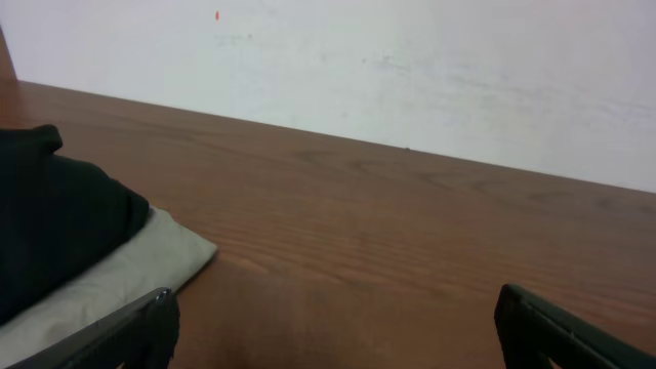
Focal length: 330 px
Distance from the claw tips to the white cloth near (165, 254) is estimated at 22 centimetres.
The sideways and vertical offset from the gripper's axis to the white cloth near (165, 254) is 13 centimetres left and 10 centimetres down.
